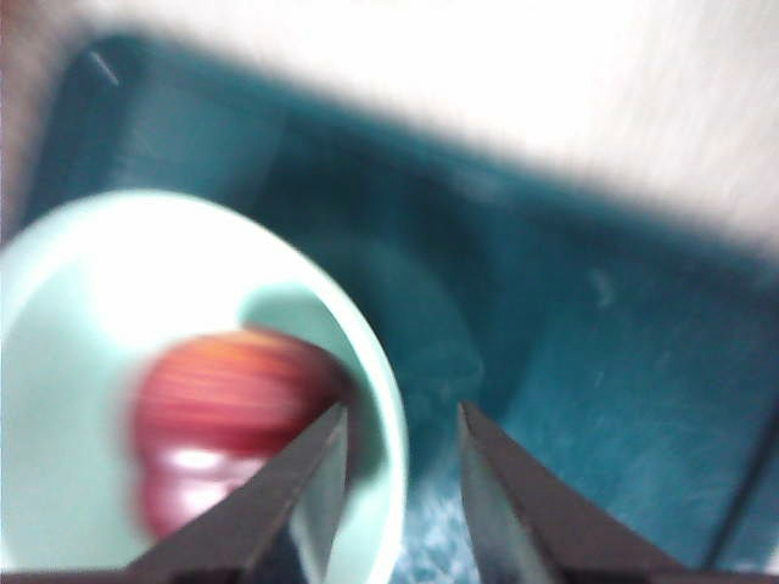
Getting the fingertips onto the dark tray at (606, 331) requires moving 6.1 centimetres to the right, 0.1 centimetres up and 4.5 centimetres forward.
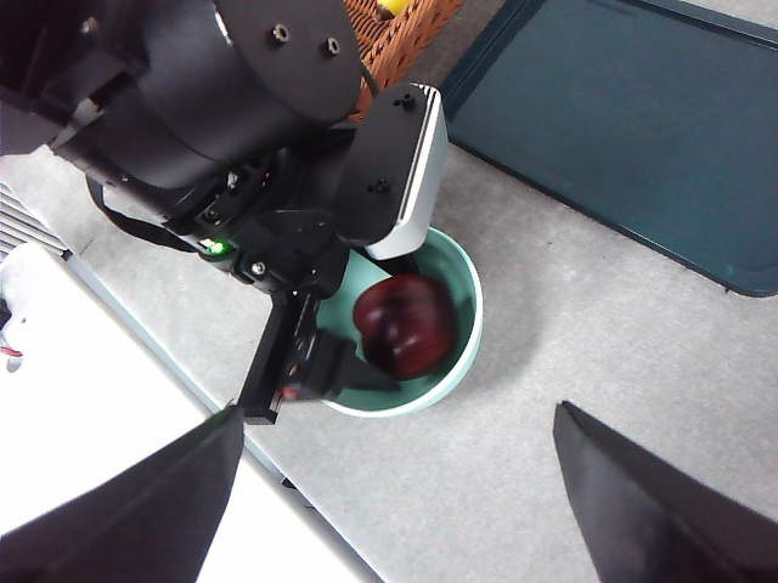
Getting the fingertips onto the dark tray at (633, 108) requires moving 15.6 centimetres to the right, 5.2 centimetres up and 28.1 centimetres forward.
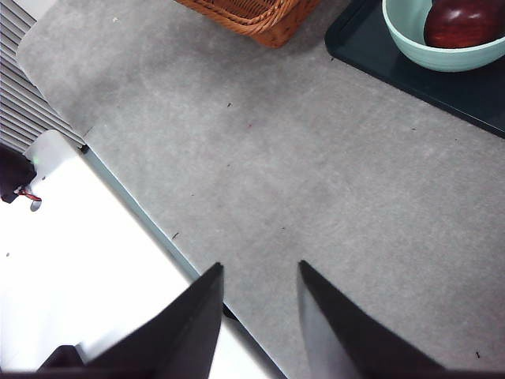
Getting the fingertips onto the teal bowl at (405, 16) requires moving 13.5 centimetres to the right, 10.1 centimetres up and 26.0 centimetres forward.
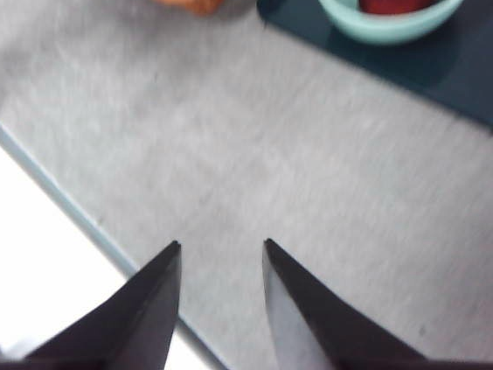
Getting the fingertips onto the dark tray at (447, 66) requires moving 17.9 centimetres to the right, 2.7 centimetres up and 21.4 centimetres forward.
